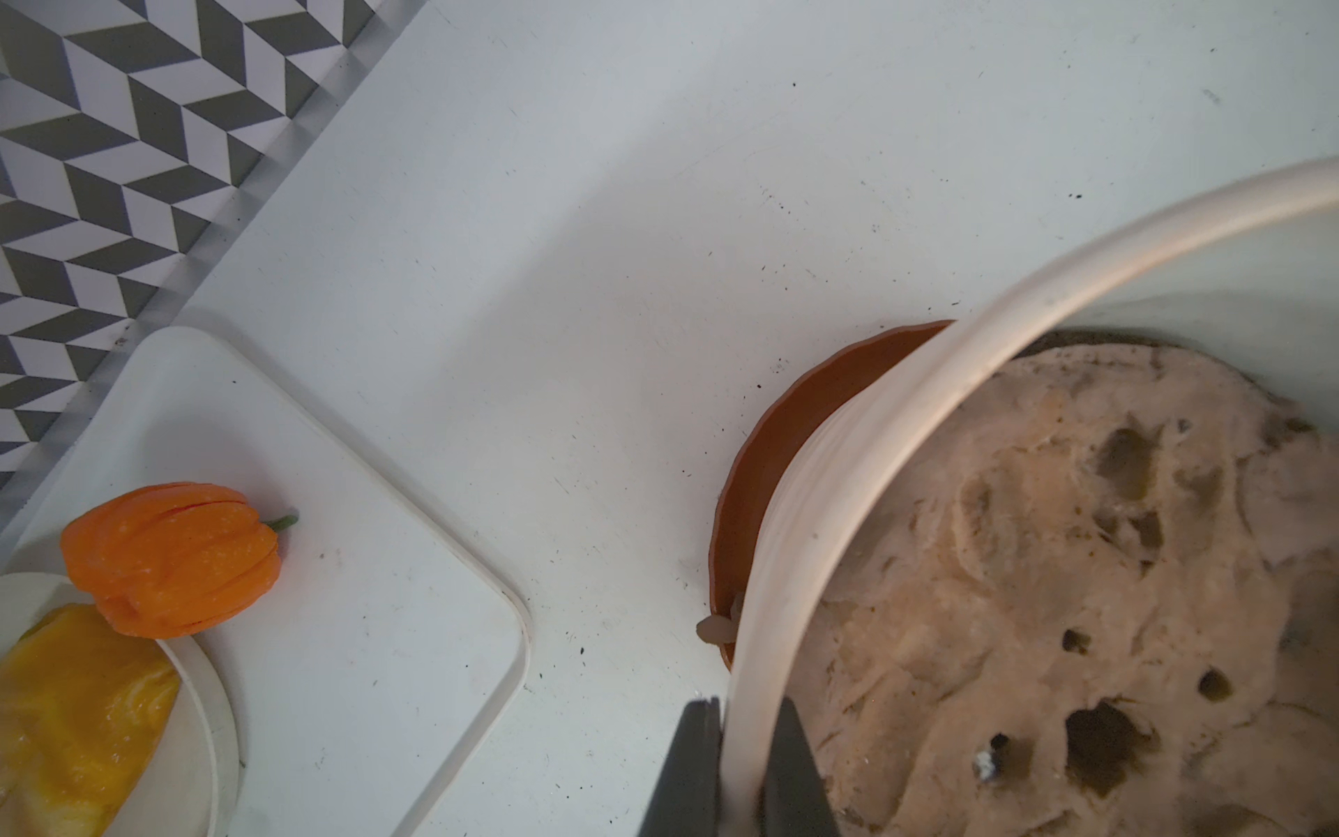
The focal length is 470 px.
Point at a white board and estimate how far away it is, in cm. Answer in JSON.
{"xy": [361, 579], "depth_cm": 24.5}
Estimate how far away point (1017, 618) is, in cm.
11.0
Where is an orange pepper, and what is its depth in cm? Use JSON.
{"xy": [171, 559], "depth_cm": 19.5}
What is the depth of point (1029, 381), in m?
0.104
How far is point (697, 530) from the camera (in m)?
0.223
